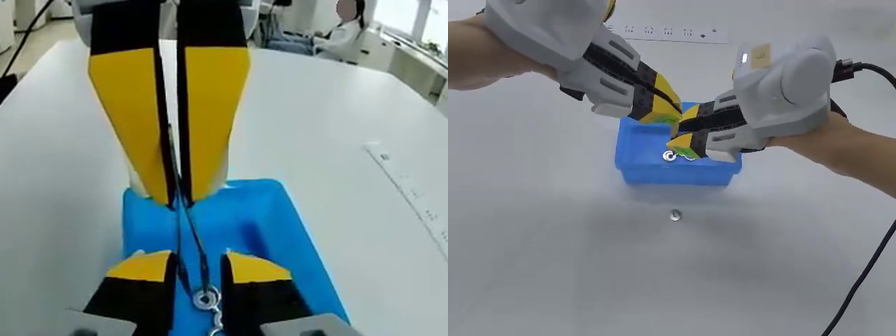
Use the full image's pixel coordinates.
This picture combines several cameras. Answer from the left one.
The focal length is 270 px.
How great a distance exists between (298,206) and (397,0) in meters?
5.412

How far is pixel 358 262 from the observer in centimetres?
22.3

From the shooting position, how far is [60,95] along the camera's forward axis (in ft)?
1.108

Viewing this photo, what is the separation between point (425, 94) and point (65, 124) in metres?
3.631

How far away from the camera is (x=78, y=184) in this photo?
230mm

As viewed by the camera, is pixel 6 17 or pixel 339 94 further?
pixel 6 17

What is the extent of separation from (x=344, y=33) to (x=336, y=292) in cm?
208.3

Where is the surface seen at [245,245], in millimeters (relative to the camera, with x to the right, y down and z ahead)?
(19, 66, 219)

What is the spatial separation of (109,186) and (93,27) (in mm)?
192

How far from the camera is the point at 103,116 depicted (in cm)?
32.0

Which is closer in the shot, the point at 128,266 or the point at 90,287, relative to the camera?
the point at 128,266

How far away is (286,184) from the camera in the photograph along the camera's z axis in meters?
0.290

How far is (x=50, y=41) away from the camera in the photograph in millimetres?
2490

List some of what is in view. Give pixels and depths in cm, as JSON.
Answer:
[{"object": "washer", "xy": [205, 299], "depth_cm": 17.5}, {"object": "container", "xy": [280, 229], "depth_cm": 20.1}]

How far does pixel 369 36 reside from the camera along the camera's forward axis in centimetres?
265.1

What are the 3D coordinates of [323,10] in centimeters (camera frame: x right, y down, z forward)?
(163.1, -240.3, 342.9)

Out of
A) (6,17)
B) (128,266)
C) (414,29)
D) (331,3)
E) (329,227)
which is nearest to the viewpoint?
(128,266)

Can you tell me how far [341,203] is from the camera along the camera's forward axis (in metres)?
0.282
